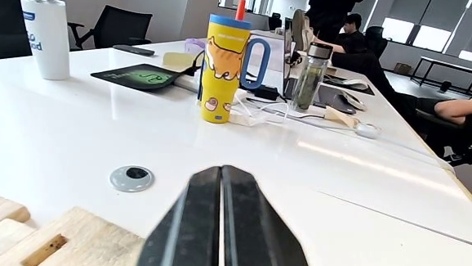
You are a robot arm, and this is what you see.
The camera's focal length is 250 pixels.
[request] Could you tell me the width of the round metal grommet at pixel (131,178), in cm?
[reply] 5.7 cm
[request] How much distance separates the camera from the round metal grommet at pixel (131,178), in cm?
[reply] 33.6 cm
